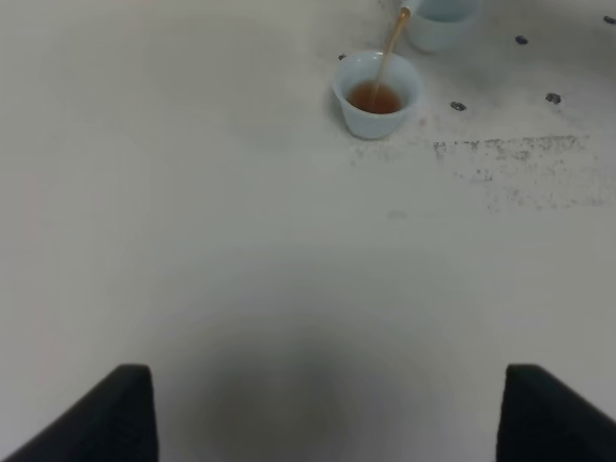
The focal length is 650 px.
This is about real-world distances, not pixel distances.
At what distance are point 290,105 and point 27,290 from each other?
201 mm

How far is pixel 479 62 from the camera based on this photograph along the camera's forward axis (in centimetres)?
46.9

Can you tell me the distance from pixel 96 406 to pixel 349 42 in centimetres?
41.4

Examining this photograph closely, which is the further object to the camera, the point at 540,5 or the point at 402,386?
the point at 540,5

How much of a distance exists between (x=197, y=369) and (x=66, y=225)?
12.0 cm

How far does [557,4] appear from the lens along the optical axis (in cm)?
50.8

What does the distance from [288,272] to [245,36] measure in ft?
0.649

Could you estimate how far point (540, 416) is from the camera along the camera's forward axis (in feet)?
0.341

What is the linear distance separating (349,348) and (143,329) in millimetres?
110

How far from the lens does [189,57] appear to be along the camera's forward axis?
0.460 meters

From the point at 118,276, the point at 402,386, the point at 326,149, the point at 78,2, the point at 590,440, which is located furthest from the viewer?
the point at 78,2

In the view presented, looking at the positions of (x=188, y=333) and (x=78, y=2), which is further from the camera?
(x=78, y=2)

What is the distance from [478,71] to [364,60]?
0.337 ft

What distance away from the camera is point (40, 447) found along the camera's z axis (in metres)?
0.090

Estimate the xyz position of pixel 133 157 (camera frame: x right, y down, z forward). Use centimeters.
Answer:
(-10.9, -4.6, 40.9)

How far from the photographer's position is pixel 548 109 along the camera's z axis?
44.7 cm

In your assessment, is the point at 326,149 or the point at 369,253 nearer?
the point at 369,253

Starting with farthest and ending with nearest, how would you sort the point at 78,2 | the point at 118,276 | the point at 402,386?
the point at 78,2 > the point at 118,276 > the point at 402,386

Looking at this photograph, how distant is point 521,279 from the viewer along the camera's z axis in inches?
14.72

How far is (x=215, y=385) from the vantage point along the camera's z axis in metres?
0.332

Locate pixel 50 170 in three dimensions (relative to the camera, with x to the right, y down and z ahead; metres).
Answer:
(-0.157, -0.037, 0.401)

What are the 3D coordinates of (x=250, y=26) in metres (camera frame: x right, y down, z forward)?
(-0.042, -0.151, 0.480)

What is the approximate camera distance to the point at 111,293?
1.173 feet
